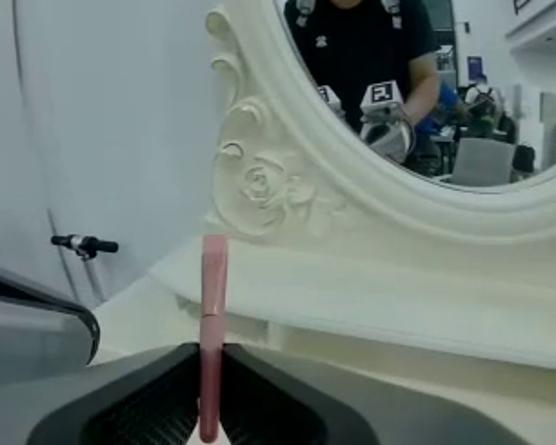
Can you tell how far the spot at pixel (311, 322) is from the camera? (Unit: millimeters) Return JSON.
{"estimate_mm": 258}
the depth at the spot at pixel (271, 69)? (Unit: millimeters) Return JSON.
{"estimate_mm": 288}
What distance separates the spot at pixel (86, 342) from the camera? (Unit: millimeters) Return JSON.
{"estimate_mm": 79}
quick check: the spot at pixel (135, 148) or the spot at pixel (95, 240) closer to cam? Return JSON.
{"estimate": "spot at pixel (135, 148)"}
Estimate the distance that separates the spot at pixel (311, 322) and the spot at pixel (86, 342). (Unit: millimeters) Return JSON.
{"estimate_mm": 211}
Next, the distance between the spot at pixel (317, 148) and the spot at pixel (357, 251). (Unit: millimeters) Return JSON.
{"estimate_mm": 136}
How far away does the spot at pixel (317, 148) sit from the point where this was shot? (Unit: millimeters) Return JSON.
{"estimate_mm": 306}
